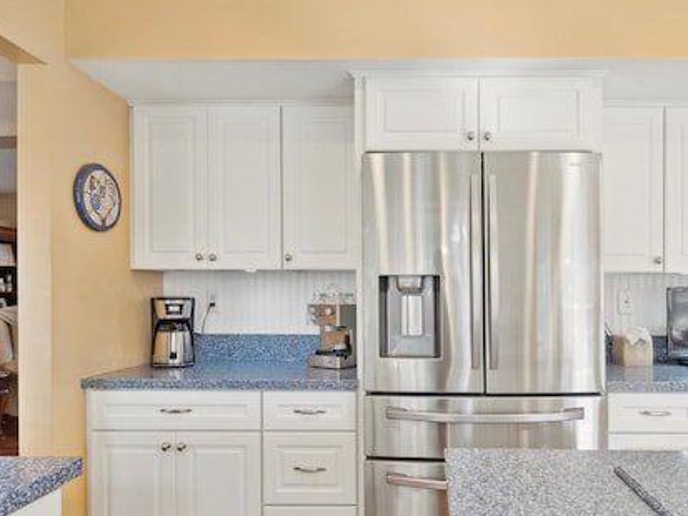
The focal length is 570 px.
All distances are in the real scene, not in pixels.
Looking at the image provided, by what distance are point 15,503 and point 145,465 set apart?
4.37ft

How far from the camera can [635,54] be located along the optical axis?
7.17ft

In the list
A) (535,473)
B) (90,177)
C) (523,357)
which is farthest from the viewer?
(90,177)

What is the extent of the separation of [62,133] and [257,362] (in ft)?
4.48

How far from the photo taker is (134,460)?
247cm

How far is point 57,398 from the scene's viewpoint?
7.81 feet

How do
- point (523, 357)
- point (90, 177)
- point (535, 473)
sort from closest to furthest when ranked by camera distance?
point (535, 473)
point (523, 357)
point (90, 177)

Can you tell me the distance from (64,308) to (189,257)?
616 mm

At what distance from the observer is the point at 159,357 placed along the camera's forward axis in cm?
290

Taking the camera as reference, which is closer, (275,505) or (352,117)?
(275,505)

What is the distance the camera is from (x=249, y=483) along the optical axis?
240cm

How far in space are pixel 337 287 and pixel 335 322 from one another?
32 cm

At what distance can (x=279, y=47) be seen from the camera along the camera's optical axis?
7.83 ft

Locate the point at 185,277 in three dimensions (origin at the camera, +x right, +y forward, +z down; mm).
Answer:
(-837, 3202, 110)

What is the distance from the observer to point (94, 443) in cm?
249

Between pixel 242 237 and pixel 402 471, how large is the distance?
1.36 meters

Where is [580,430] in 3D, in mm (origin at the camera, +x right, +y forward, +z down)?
(947, 2142, 691)

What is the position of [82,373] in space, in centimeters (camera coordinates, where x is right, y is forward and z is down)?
(-109, 254, 50)

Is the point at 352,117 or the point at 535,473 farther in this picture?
the point at 352,117

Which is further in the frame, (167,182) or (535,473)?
(167,182)

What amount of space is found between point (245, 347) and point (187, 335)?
1.01 ft

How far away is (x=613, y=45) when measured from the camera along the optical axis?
2.20 m

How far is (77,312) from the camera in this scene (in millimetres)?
2526
